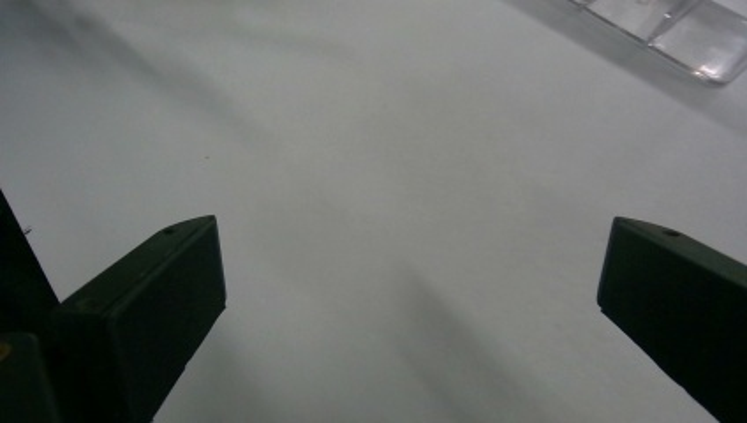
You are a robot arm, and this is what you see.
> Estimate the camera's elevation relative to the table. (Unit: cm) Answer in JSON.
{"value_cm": 15.6}
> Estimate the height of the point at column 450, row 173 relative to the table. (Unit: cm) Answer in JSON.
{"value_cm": 0.0}
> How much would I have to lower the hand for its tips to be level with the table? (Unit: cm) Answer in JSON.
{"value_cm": 5.1}
